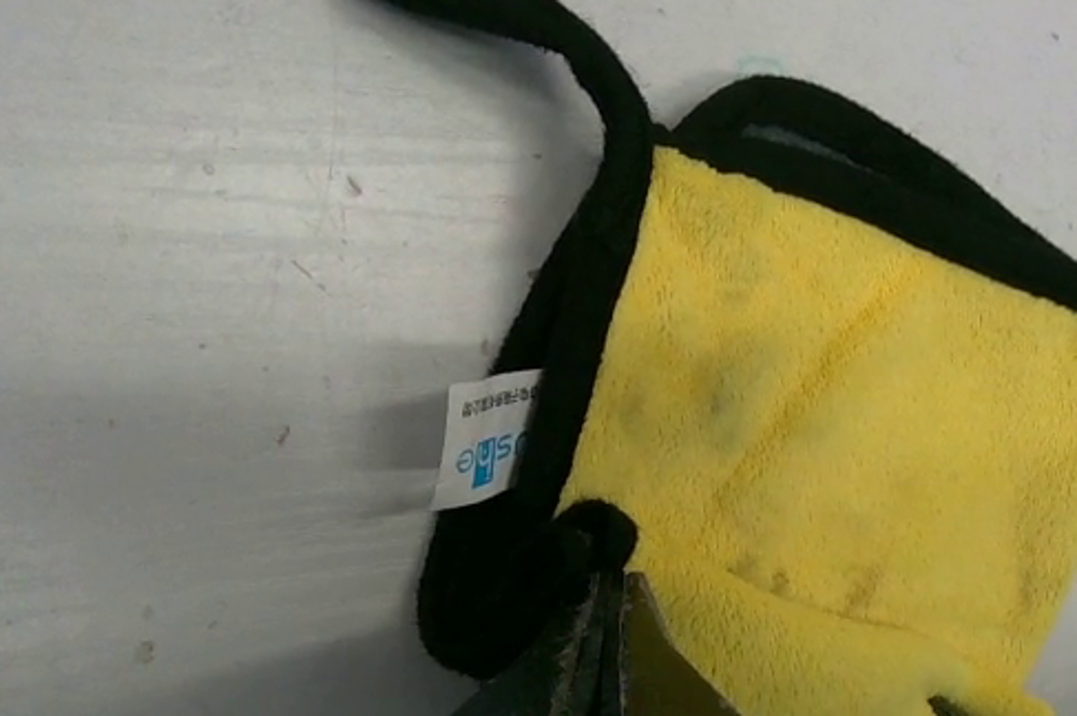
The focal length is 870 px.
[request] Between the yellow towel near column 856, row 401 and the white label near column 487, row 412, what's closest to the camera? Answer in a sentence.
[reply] In the depth comparison of the yellow towel near column 856, row 401 and the white label near column 487, row 412, the closer one is the white label.
